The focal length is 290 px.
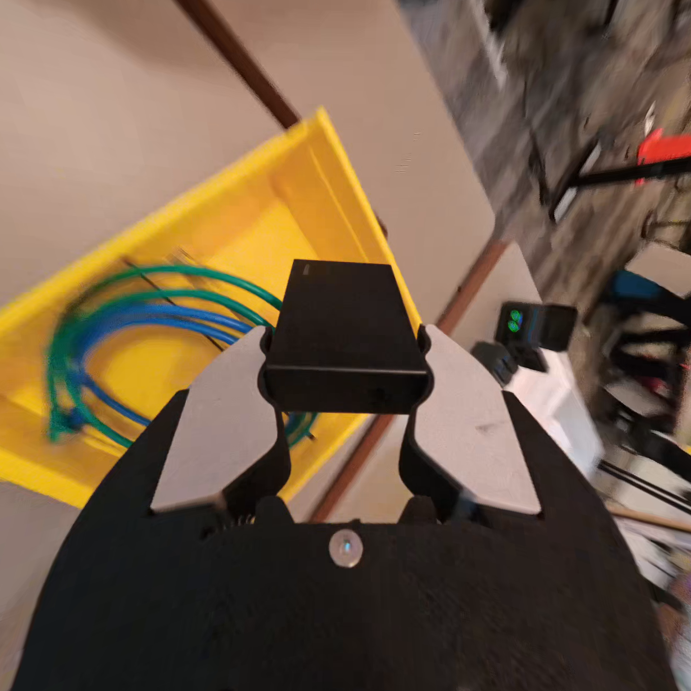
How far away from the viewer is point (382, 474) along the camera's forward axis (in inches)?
17.64

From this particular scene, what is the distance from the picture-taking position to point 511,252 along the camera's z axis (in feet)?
1.51

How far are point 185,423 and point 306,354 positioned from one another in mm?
41

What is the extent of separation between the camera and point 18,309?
130 mm

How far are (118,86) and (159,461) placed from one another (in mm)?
267

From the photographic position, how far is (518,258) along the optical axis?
476 millimetres

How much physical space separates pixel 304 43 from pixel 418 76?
135 millimetres

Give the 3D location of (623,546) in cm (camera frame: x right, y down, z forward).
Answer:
(5.2, 3.7, 5.4)

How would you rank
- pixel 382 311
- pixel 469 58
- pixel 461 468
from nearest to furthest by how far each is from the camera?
1. pixel 461 468
2. pixel 382 311
3. pixel 469 58

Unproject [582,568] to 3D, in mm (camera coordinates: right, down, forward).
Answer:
(42, 39, 51)

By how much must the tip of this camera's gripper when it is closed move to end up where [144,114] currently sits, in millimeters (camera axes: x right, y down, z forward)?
(-145, -158, 64)

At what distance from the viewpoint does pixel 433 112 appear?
0.34 metres

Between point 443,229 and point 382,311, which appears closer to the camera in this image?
point 382,311

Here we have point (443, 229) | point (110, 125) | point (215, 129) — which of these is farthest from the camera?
point (443, 229)

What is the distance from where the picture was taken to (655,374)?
2788 millimetres

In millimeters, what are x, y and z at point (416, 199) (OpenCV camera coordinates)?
(87, -179, 356)

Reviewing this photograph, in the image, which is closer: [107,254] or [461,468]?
[461,468]

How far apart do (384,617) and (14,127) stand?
30.6 centimetres

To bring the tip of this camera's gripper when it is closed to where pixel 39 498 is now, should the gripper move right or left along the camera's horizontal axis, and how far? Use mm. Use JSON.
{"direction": "left", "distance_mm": 249}

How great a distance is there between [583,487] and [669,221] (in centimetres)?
442.1

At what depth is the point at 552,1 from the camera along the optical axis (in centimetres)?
130.1

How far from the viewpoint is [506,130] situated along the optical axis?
138.0 cm

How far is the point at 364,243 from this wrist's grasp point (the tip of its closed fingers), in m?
0.12

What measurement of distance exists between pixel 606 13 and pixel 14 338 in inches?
106.27

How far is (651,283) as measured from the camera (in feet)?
7.80

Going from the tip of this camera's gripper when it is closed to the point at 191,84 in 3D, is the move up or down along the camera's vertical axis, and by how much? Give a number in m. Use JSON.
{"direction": "up", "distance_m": 0.189}

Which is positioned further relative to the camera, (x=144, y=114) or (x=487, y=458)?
(x=144, y=114)
